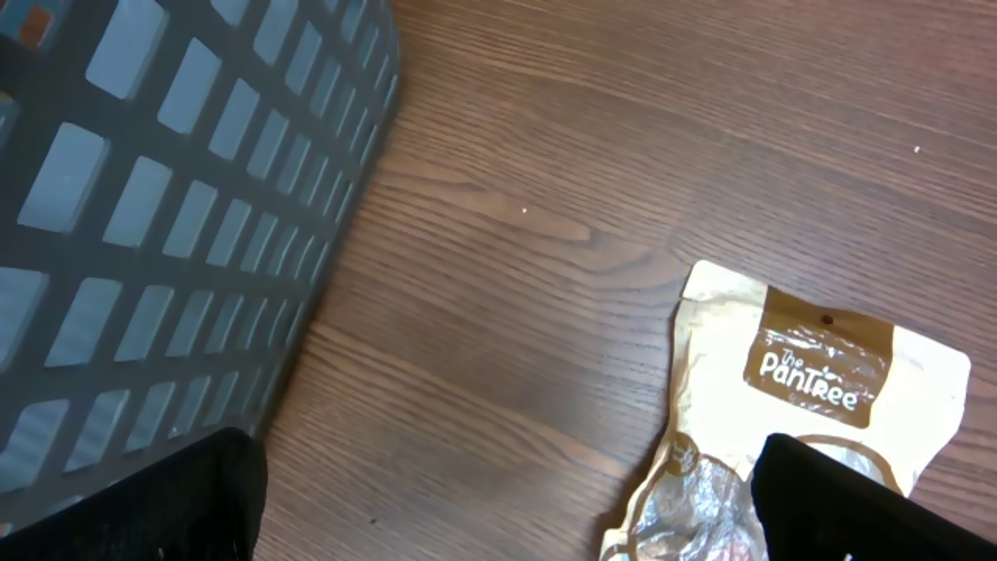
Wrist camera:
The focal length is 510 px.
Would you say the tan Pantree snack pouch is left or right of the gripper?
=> Right.
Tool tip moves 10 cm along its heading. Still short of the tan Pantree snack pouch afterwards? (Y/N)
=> Y.
